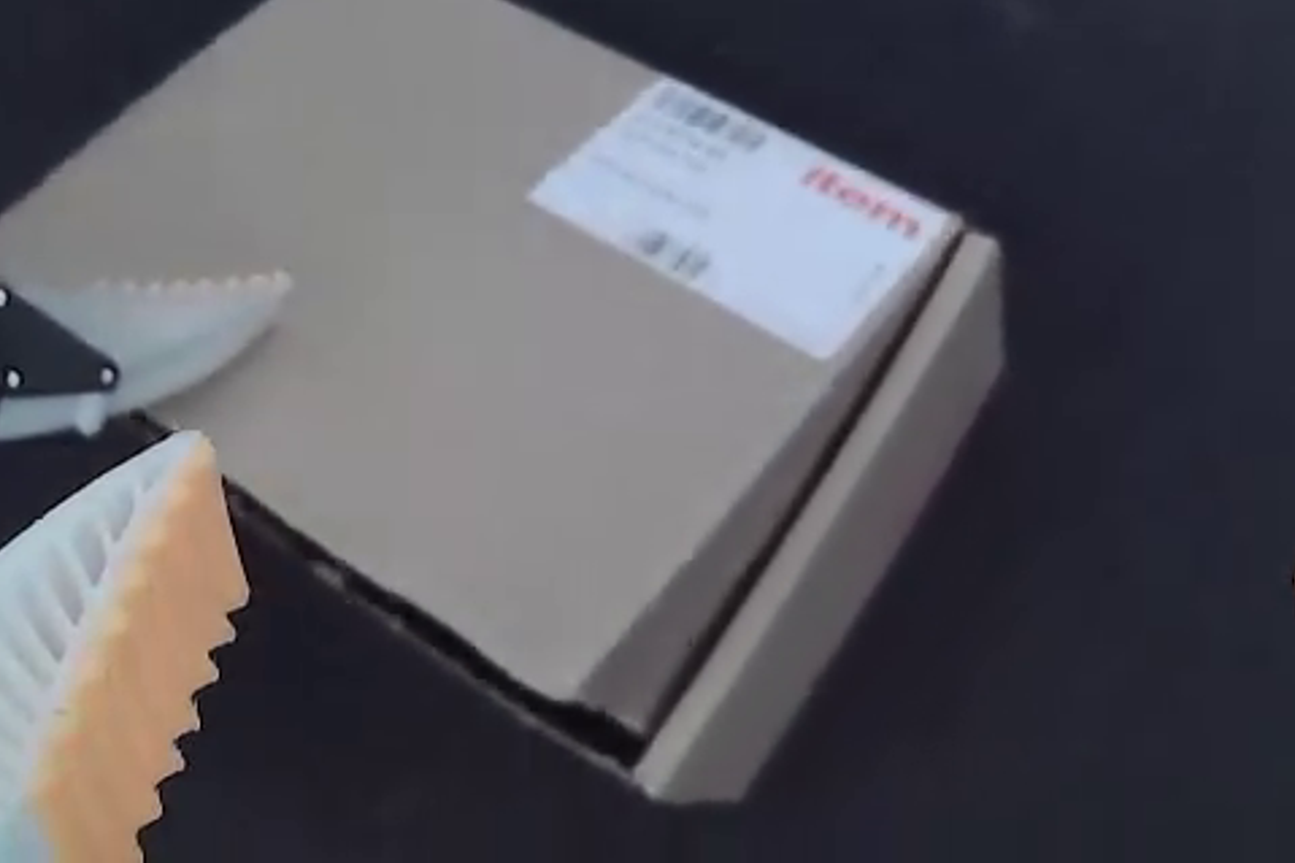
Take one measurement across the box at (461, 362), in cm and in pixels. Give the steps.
Actual size ≈ 12.1 cm
Endpoints: (335, 562), (646, 70)
Size in the image = √((646 - 335)² + (562 - 70)²) = 582 px
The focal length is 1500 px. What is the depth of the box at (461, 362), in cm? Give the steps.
Depth = focal length × actual size / size in the image = 1500 × 12.1 / 582 = 31.2 cm
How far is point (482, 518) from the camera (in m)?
0.281
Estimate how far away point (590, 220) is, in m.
0.303
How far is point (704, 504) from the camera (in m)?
0.274
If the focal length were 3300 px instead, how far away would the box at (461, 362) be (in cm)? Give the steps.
Depth = focal length × actual size / size in the image = 3300 × 12.1 / 582 = 68.6 cm
